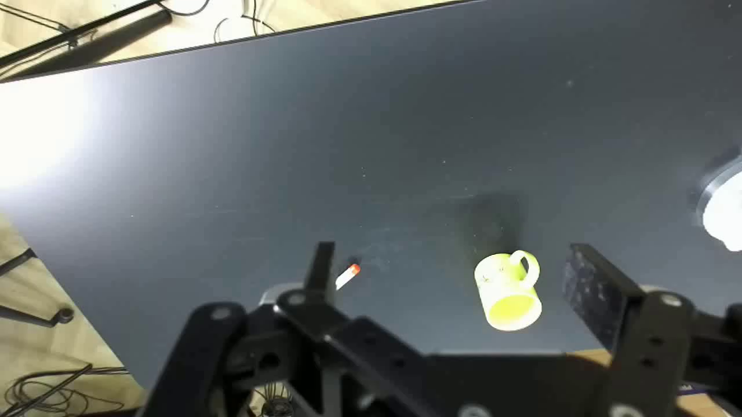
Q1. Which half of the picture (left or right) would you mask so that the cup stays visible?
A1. Left.

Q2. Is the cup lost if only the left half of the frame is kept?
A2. Yes.

